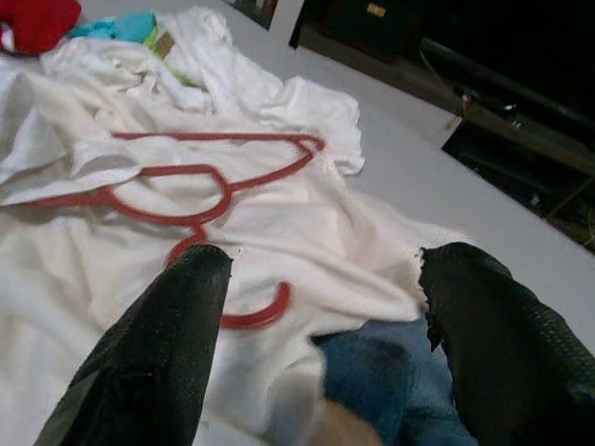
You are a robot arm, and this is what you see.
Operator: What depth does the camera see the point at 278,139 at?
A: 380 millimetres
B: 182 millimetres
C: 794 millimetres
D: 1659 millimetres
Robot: A: 380 millimetres
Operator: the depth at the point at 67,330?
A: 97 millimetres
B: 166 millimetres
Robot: B: 166 millimetres
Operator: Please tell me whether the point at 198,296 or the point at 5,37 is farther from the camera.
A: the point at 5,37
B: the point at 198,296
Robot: A: the point at 5,37
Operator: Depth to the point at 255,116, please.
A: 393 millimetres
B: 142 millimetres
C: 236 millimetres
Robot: A: 393 millimetres
